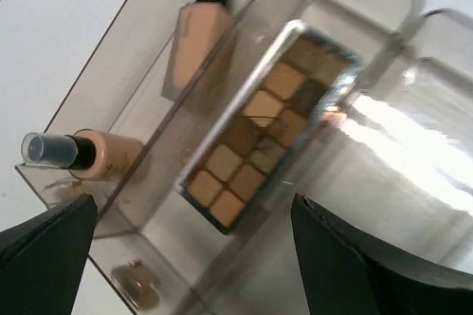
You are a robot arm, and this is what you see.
| fingertips to the palette (mm) | 93 |
| end effector lateral offset to the beige foundation bottle at 205,17 (mm; use signs: + is left) | -3 |
| the beige foundation bottle at 205,17 z distance from camera (mm) | 244 |
